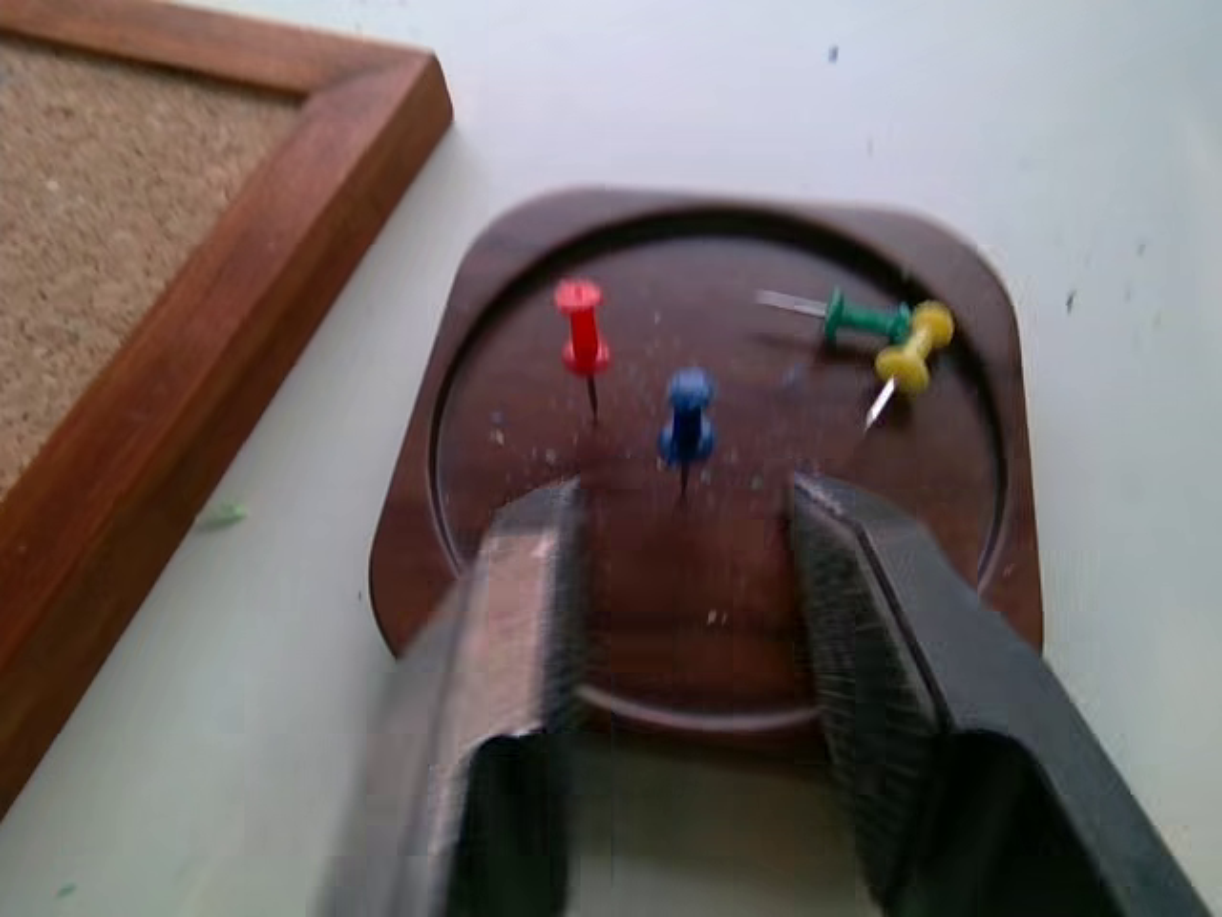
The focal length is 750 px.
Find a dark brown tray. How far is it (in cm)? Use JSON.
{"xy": [697, 654], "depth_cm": 9.8}
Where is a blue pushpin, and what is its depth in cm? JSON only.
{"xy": [690, 438], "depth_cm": 10.8}
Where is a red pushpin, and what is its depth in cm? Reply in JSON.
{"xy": [587, 354], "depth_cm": 11.0}
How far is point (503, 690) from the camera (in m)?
0.06
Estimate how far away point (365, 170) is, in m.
0.14
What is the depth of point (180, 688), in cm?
10.8
